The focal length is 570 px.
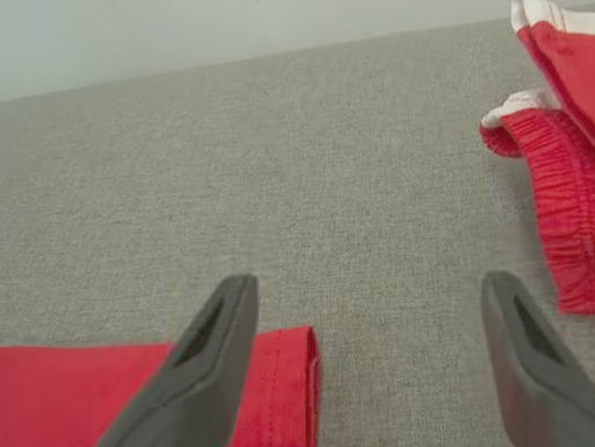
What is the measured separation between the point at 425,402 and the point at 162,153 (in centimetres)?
22.3

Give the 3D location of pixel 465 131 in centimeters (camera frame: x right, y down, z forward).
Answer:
(9.0, -4.9, 29.5)

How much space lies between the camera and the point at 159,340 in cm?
25.2

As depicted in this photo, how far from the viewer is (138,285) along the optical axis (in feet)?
0.911

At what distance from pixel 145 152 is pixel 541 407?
1.042 ft

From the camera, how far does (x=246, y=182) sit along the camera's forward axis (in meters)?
0.309

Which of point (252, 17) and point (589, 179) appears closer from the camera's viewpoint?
point (589, 179)

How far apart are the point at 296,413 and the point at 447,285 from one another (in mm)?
81

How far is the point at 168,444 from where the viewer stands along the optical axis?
7.4 centimetres

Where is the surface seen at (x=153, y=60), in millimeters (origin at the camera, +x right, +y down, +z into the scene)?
(-141, -162, 595)

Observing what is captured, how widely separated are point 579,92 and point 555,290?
78 millimetres

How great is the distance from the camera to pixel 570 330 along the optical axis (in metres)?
0.202

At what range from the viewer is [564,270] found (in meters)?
0.183

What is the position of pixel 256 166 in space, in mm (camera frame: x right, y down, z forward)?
(-22, -31, 318)

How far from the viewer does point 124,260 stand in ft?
0.957

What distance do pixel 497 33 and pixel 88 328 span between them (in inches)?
11.95

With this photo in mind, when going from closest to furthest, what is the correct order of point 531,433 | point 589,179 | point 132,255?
point 531,433
point 589,179
point 132,255

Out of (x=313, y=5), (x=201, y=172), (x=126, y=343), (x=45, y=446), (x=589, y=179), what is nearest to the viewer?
(x=589, y=179)

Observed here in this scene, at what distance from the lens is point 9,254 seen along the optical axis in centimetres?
31.9

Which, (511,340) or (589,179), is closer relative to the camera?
(511,340)

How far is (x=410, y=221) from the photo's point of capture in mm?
259

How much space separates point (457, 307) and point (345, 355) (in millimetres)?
49

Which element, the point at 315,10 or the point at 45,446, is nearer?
the point at 45,446
